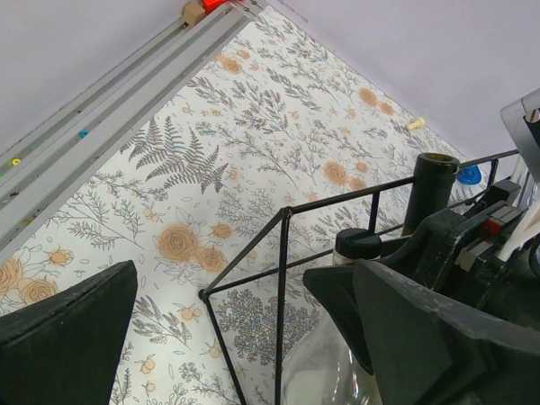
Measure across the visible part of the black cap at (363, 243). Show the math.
Real size ≈ 2.8 cm
Endpoints: (335, 243), (381, 243)
Size in pixels = 381 - 335 = 46 px
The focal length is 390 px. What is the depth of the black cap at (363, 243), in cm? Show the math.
Distance = focal length × real size / size in pixels = 390 × 2.8 / 46 = 23.7 cm
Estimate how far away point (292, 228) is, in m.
0.498
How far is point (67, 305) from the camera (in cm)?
9.5
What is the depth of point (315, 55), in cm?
67.2
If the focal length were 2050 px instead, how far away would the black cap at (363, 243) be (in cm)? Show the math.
Distance = focal length × real size / size in pixels = 2050 × 2.8 / 46 = 124.8 cm
